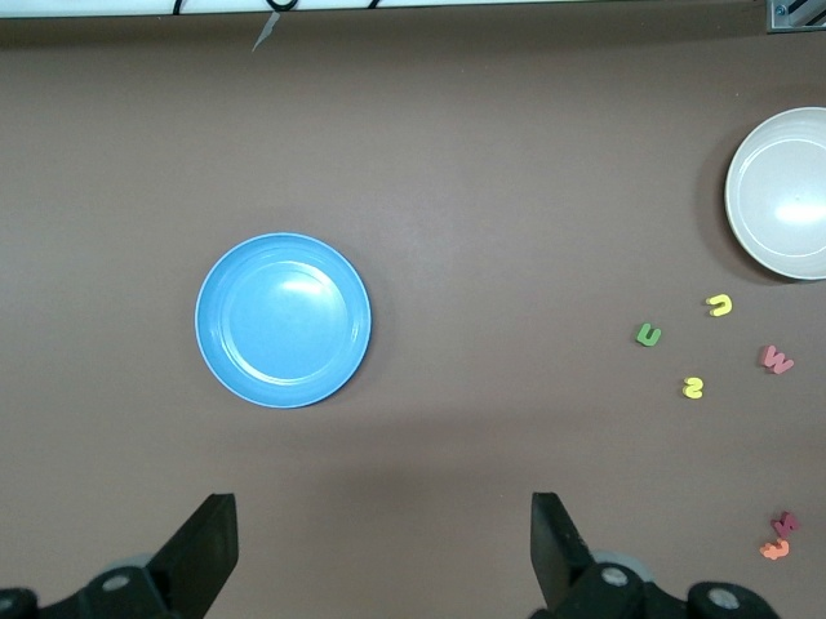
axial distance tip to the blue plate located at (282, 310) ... 42 cm
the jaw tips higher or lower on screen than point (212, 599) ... higher
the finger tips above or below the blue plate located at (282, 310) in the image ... below
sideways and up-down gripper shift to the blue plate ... left: 15 cm, then up: 3 cm
